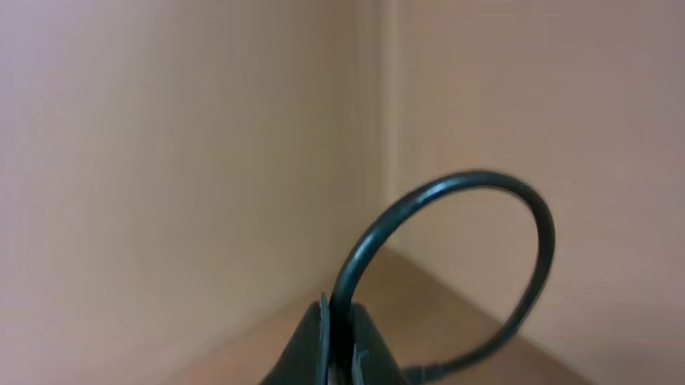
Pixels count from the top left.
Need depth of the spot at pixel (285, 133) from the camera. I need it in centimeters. 38.0 cm
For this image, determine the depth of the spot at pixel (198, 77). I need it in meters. 0.308 m
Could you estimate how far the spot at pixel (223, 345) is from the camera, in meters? 0.443 m
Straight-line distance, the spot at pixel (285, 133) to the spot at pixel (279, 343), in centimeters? 26.7 cm
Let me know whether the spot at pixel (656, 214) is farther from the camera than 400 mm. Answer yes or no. no
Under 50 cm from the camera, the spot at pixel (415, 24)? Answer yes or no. yes
